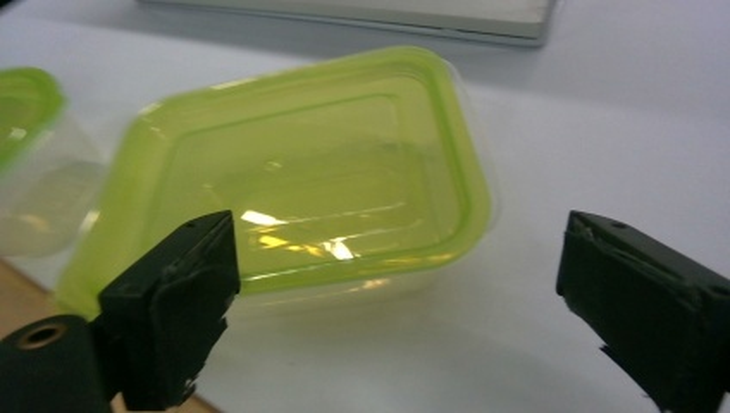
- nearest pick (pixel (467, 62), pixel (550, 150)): Pixel (550, 150).
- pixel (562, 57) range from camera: 22.1 cm.
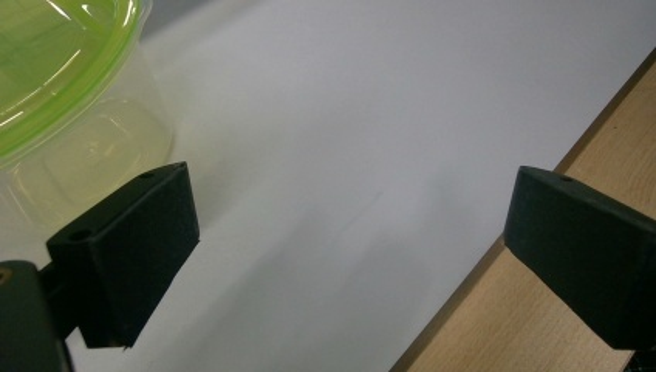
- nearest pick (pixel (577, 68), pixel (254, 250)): Pixel (254, 250).
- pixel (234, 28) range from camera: 19.5 cm.
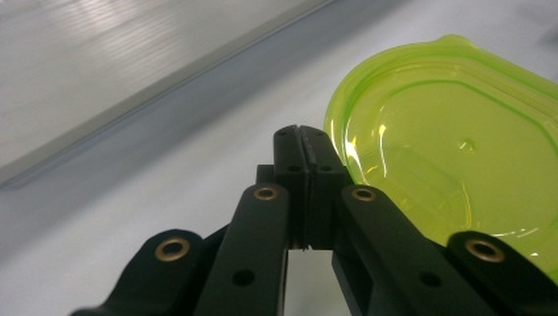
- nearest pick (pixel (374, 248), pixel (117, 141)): Pixel (374, 248).
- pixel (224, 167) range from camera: 16.6 cm.
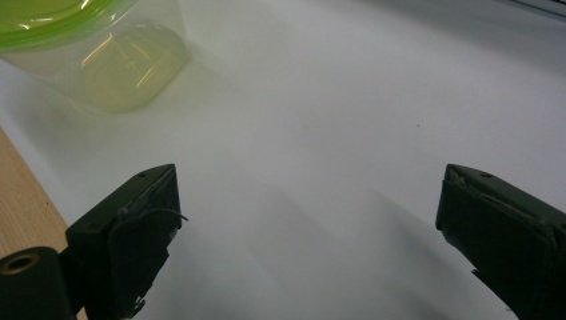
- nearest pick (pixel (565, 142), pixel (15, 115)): Pixel (565, 142).
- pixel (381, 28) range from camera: 16.8 cm.
